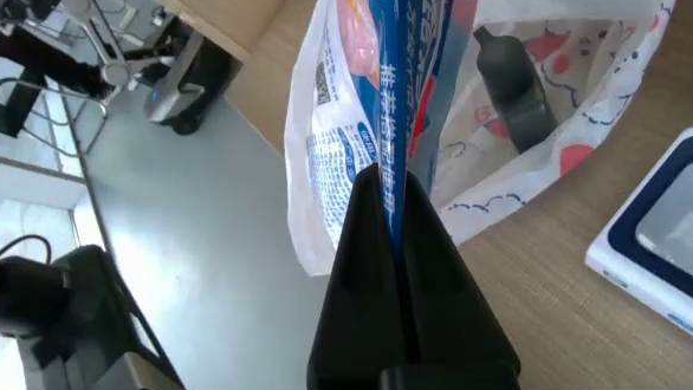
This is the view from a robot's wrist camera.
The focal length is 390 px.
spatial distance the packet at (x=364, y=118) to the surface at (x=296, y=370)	5 feet
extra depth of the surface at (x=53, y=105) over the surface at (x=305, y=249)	9 feet
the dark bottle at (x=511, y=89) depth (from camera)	1 foot
